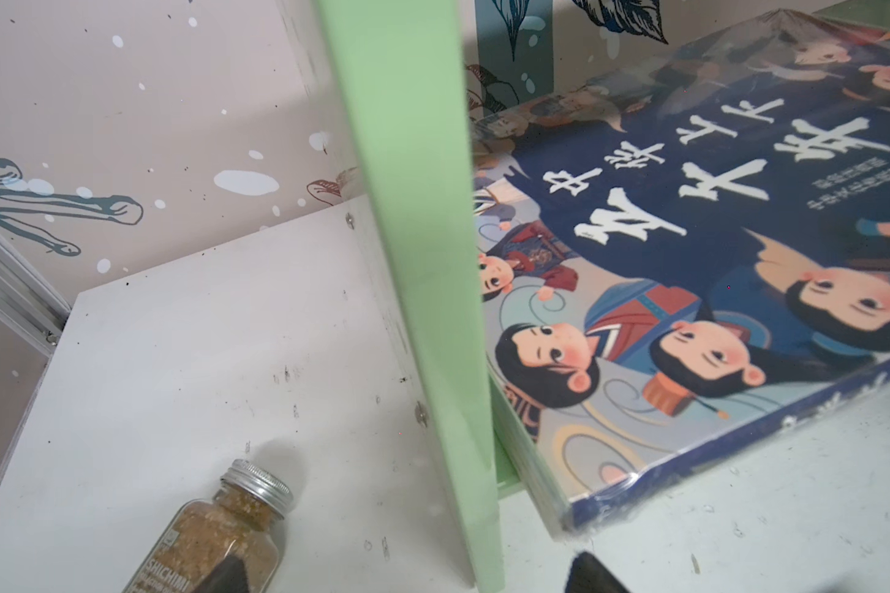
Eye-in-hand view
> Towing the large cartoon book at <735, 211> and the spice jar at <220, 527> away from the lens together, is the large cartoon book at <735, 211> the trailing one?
yes
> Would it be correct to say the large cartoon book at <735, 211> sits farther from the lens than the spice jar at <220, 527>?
no
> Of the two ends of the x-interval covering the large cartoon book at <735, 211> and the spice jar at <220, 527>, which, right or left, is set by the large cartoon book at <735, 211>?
right
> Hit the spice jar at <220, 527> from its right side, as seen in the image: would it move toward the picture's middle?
no
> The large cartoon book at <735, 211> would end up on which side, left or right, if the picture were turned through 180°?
left
